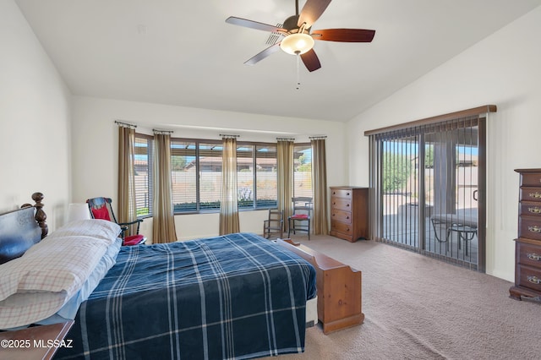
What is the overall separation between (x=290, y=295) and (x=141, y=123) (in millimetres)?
3798

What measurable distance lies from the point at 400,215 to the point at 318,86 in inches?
106

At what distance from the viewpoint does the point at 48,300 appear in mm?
1194

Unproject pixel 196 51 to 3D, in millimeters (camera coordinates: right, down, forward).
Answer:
(-908, -1571, 3035)

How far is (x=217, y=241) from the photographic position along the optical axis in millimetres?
2607

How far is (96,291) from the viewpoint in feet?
4.83

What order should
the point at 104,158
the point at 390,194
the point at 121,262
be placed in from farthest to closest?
1. the point at 390,194
2. the point at 104,158
3. the point at 121,262

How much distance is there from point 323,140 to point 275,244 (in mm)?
3598

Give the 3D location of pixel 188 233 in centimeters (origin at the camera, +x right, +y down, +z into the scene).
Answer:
(-160, 105, 485)

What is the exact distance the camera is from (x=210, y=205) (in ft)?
16.9

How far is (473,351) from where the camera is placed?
1842 mm

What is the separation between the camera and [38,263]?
1.25 meters

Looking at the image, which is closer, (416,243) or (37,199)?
(37,199)

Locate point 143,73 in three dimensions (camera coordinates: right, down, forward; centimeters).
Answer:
(-170, -143, 331)

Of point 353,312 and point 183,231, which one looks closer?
point 353,312

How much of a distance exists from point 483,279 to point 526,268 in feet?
1.91

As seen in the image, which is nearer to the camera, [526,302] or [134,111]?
[526,302]

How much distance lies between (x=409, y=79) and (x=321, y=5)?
299 centimetres

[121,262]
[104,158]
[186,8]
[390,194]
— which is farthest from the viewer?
[390,194]

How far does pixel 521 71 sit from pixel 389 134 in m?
1.88

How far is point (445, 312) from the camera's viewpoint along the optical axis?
2.37 meters

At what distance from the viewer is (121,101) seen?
3.92m

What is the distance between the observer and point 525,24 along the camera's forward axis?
112 inches
